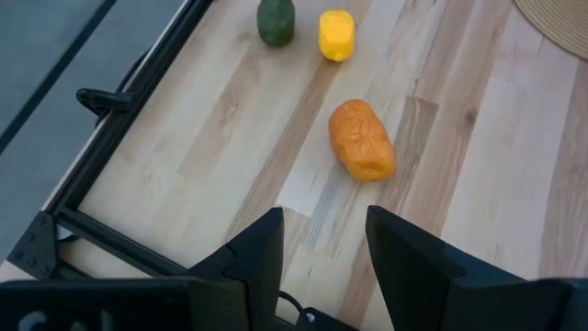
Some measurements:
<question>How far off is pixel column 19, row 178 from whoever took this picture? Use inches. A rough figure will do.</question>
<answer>Looks like 56in.</answer>
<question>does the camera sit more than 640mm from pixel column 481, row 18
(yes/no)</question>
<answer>No</answer>
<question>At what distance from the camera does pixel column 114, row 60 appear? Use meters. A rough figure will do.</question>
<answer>Looks like 1.58m.</answer>
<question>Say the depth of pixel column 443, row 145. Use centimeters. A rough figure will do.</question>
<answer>That's 34cm.</answer>
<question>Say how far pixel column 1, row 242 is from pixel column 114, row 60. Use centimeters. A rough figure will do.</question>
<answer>Just about 101cm.</answer>
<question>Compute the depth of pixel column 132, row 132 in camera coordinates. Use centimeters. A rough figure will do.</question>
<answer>Somewhere near 40cm.</answer>
